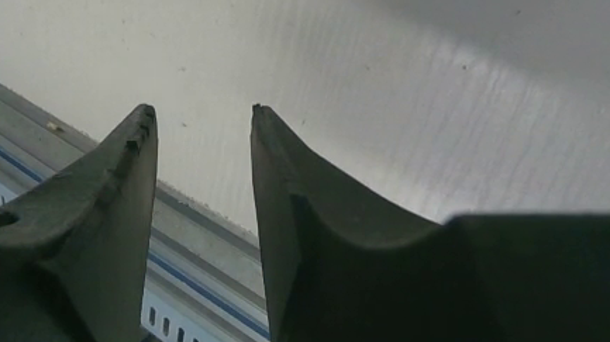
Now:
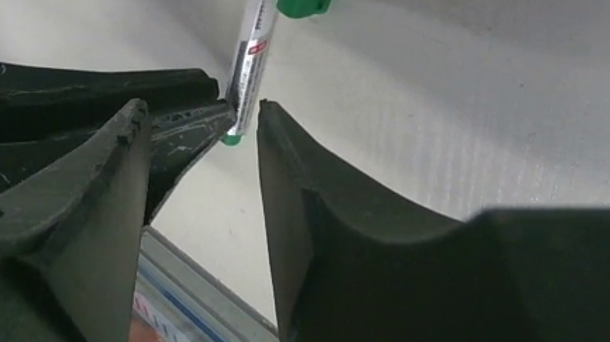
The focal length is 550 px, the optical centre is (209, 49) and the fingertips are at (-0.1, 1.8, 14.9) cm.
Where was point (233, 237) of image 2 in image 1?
[22, 38]
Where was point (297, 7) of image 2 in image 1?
out of view
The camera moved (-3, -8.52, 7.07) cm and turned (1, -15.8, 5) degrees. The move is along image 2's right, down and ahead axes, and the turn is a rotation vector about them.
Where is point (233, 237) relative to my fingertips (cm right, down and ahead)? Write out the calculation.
Same point in image 1: (22, 38)
Lens distortion: small
With the camera's turn undone = (22, 38) rotated by (-1, 15.8, -5) degrees = (180, 57)
Parallax in y = 57 − 237 = -180 px
Pixels from centre = 57 − 49 = 8 px
Depth = (focal length × move down − pixels from centre × move ahead) / parallax = (550 × (-8.52) − 8 × 7.07) / (-180) = (-4686 − 56.56) / (-180) = -4742.56 / (-180) = 26.3 cm
Right of the camera = (x − centre x) × depth / focal length = (233 − 209) × 26.3 / 550 = 1.1 cm
Down from the camera = (y − centre y) × depth / focal length = (237 − 49) × 26.3 / 550 = 9.0 cm
From the fingertips = (right, down, depth) − fingertips = (1.1, 9.0, 26.3) − (-0.1, 1.8, 14.9) = (1.2, 7.2, 11.4) cm
Between the fingers? no
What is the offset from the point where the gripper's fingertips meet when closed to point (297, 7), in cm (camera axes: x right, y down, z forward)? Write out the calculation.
Same point in image 1: out of view, so can't triangulate
Estimated depth ≈ 16.0 cm
Right of the camera = (x − centre x) × depth / focal length = (297 − 209) × 16.0 / 550 = 2.6 cm
Down from the camera = (y − centre y) × depth / focal length = (7 − 49) × 16.0 / 550 = -1.2 cm
From the fingertips = (right, down, depth) − fingertips = (2.6, -1.2, 16.0) − (-0.1, 1.8, 14.9) = (2.7, -3.0, 1.1) cm
Between the fingers? no
